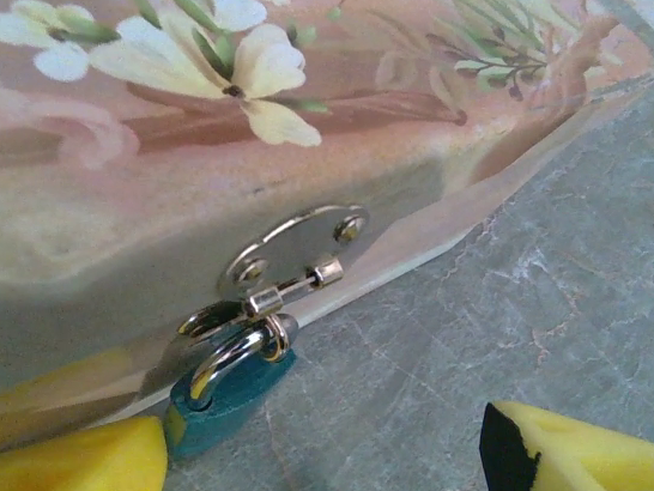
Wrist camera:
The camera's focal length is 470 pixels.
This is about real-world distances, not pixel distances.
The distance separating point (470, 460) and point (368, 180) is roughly 10.7cm.
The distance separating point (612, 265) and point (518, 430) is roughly 17.6cm.
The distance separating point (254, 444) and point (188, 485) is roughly 1.8cm.
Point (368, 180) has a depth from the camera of 6.8cm.
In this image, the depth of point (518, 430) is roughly 7.7cm.
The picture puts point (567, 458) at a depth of 6.7cm.
